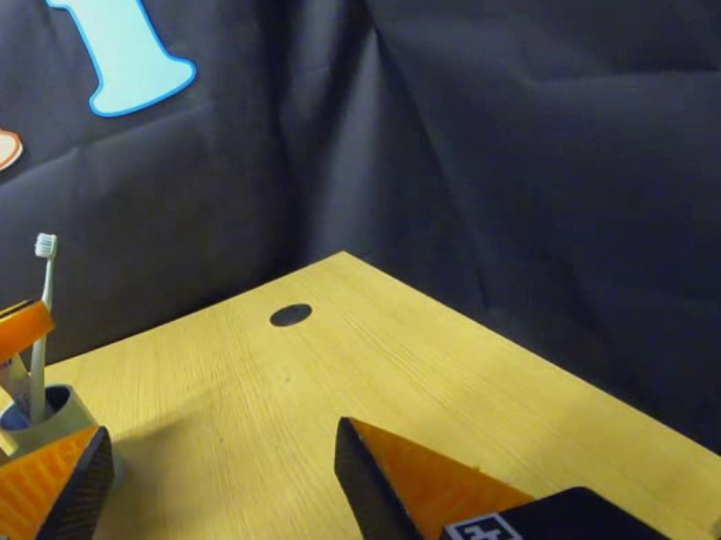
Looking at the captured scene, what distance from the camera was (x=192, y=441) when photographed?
336 mm

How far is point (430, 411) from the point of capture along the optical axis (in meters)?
0.329

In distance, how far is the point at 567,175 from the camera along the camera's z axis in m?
0.646

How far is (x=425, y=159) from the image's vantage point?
0.794m

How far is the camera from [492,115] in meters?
0.675

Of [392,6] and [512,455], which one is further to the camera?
[392,6]

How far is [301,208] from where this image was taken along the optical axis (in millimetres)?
742

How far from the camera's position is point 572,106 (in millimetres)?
575

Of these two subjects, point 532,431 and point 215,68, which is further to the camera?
point 215,68

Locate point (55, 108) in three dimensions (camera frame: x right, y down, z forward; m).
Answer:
(-0.437, -0.280, 0.501)

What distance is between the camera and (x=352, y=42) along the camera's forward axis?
2.247 feet

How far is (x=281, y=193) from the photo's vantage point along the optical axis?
710mm

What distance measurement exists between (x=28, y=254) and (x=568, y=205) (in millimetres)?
863

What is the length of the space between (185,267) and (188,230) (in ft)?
0.224

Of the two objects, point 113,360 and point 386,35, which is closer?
point 113,360

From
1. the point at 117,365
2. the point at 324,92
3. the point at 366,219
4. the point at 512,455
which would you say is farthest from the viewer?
the point at 366,219

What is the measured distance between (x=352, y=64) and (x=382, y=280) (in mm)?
433

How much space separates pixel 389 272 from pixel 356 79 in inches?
15.64

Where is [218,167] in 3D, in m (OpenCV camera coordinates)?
(-0.215, -0.182, 0.641)

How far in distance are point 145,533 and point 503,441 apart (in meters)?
0.258

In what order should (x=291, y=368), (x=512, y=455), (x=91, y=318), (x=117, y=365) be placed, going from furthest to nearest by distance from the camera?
(x=91, y=318) → (x=117, y=365) → (x=291, y=368) → (x=512, y=455)

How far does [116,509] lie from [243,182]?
556 mm

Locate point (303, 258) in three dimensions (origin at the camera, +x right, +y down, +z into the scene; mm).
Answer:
(-98, -23, 769)
